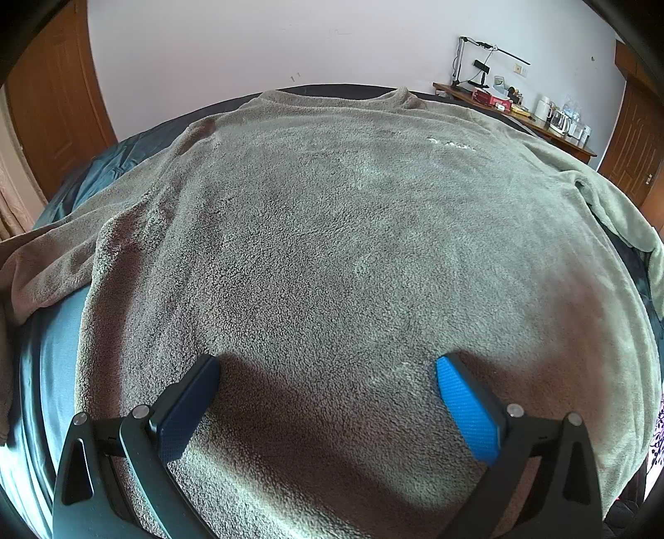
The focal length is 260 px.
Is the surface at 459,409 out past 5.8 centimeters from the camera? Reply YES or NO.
YES
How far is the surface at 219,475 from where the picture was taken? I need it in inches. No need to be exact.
Around 3 inches
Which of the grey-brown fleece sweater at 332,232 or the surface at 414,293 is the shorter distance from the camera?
The surface at 414,293
